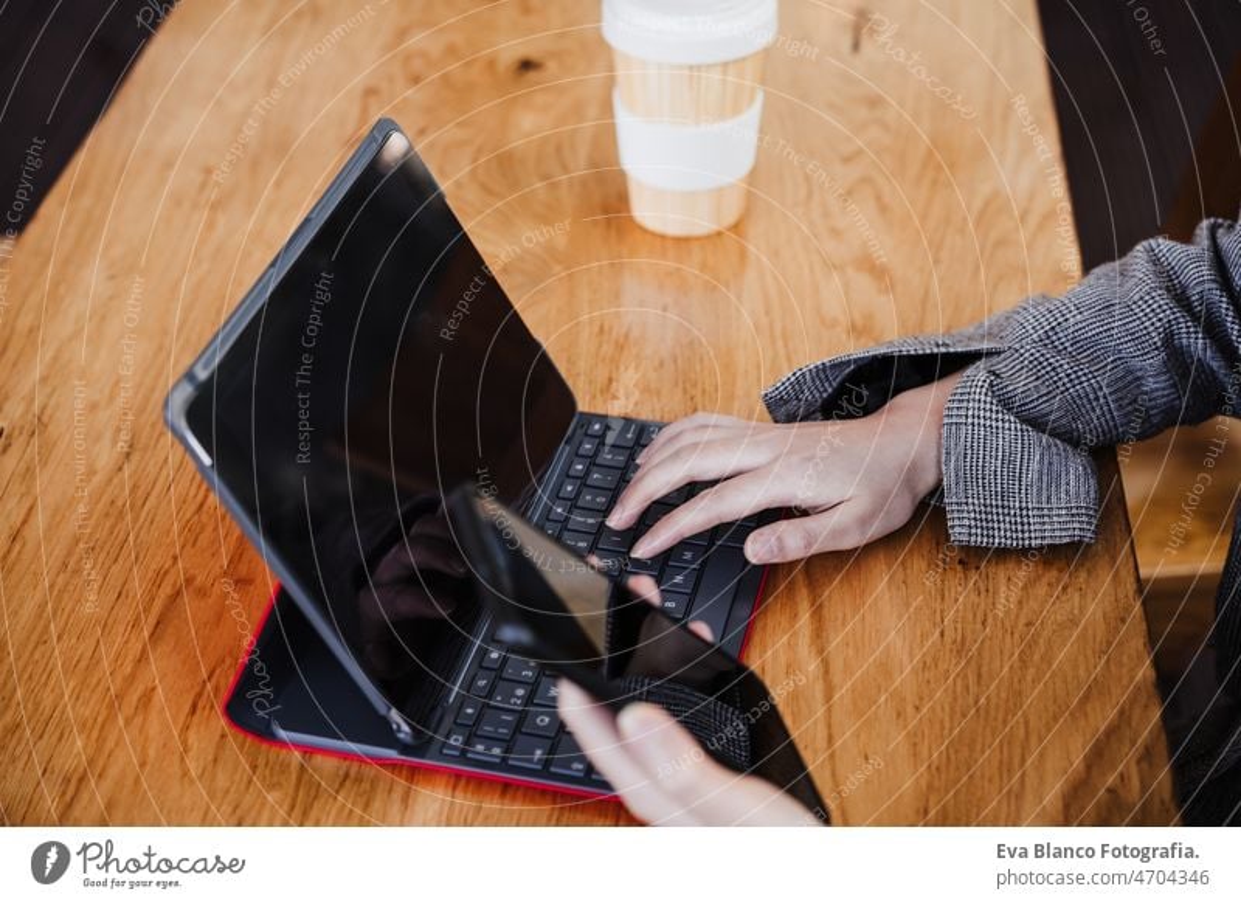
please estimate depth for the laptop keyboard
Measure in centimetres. 77.8
